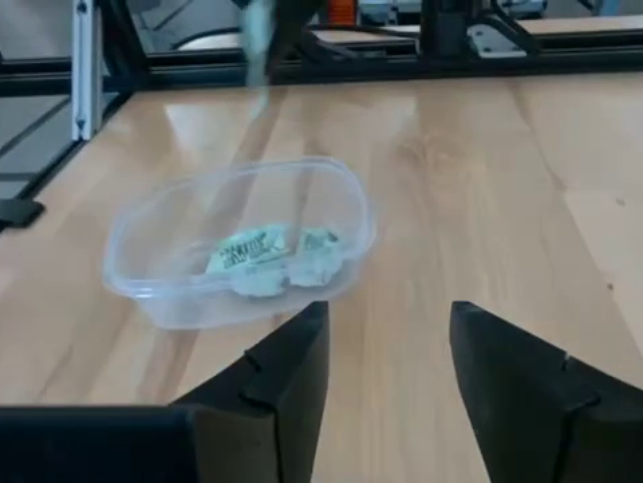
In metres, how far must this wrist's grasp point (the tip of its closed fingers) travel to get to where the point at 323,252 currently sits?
0.144

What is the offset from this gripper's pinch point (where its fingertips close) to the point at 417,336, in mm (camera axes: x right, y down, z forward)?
(35, 32, 122)

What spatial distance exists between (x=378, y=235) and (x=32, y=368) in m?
0.214

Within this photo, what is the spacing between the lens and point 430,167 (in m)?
0.344

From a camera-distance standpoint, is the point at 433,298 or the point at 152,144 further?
the point at 152,144

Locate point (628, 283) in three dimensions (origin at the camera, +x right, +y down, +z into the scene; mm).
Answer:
(178, 24, 238)

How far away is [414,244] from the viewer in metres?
0.282

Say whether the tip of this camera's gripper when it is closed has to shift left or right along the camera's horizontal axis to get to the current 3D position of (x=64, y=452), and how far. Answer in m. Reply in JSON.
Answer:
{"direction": "left", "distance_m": 0.038}

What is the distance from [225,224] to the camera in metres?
0.316

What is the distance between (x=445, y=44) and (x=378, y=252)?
292mm

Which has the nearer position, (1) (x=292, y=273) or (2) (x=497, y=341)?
(2) (x=497, y=341)

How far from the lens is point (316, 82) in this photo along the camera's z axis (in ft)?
1.584

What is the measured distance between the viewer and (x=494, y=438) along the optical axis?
0.079 m

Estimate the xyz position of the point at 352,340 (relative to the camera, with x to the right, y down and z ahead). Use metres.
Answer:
(0.017, 0.053, 0.233)

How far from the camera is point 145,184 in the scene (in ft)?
1.201

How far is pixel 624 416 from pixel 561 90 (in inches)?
18.00

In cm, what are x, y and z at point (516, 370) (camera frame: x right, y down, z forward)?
(3.3, 2.2, 7.0)

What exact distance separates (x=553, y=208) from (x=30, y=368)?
33.7 centimetres

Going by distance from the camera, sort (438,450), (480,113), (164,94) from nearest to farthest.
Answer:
(438,450) → (480,113) → (164,94)

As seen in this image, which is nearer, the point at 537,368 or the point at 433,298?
the point at 537,368

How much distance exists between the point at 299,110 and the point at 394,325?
10.93 inches

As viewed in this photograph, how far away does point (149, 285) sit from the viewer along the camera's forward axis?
229 mm

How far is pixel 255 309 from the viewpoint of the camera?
0.254m

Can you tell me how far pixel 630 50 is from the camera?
43.5cm

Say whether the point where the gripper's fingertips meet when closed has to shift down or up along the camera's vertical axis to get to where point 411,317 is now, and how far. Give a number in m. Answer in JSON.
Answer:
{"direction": "down", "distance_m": 0.023}

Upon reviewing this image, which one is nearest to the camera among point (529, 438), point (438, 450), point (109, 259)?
point (529, 438)

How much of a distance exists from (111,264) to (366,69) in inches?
13.69
